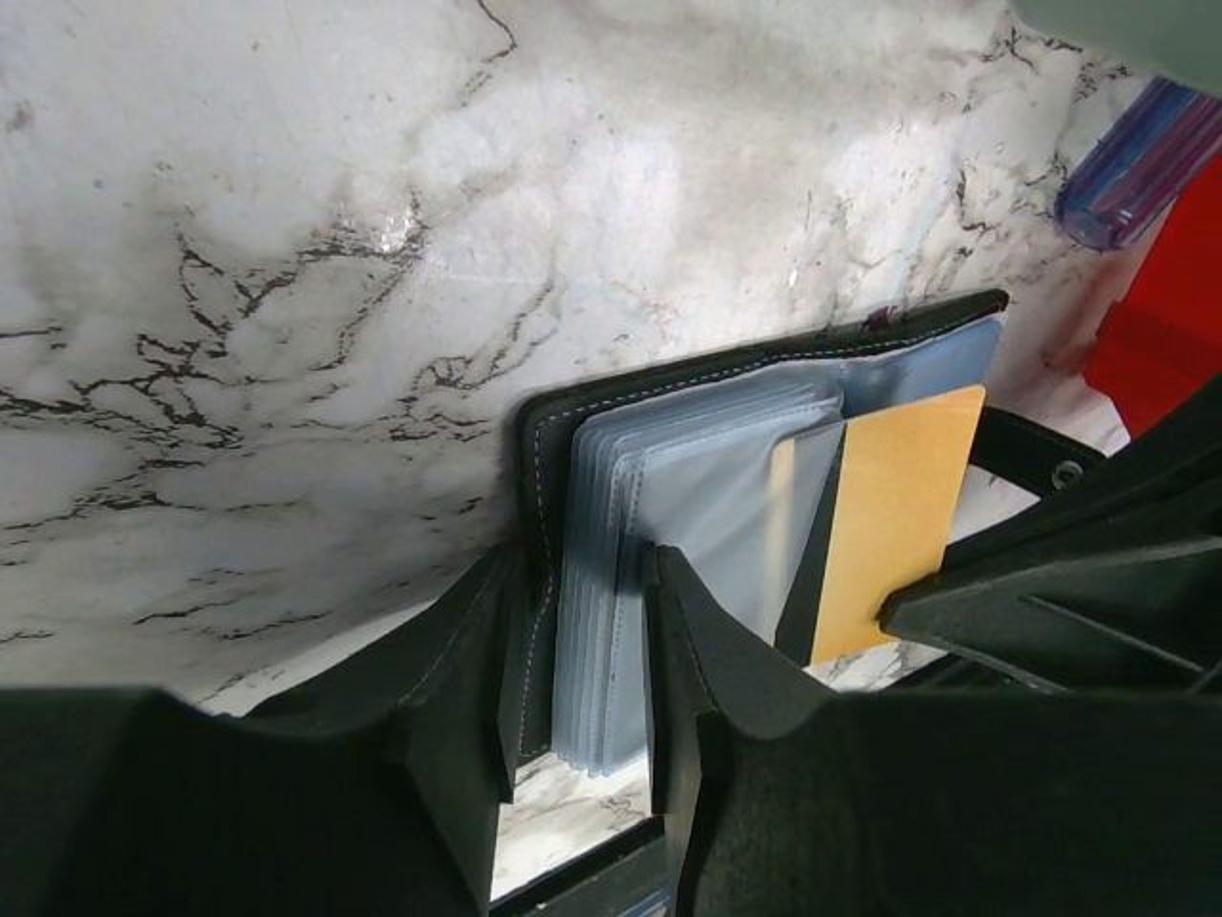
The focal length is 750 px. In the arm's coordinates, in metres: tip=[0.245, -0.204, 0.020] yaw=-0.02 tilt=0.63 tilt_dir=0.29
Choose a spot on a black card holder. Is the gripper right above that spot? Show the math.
Black card holder: at (548, 419)
Spot straight below the gripper: (583, 562)
Offset right in the picture ≈ -0.002 m
Offset up in the picture ≈ 0.031 m
Picture right, in the arm's axes = (cos(yaw), sin(yaw)) = (cos(-0.02), sin(-0.02)) = (1.000, -0.020)
Picture up, in the arm's axes = (-sin(yaw), cos(yaw)) = (0.020, 1.000)
Move = offset right * picture right + offset up * picture up = -0.002 * (1.000, -0.020) + 0.031 * (0.020, 1.000) = (-0.001, 0.031) m
New position = tip + move = (0.245, -0.204) + (-0.001, 0.031) = (0.244, -0.173) m
Distance to move = sqrt((-0.001)^2 + 0.031^2) = 0.031 m
Lined up (within 0.02 m)? 0.031 >= 0.02, so no
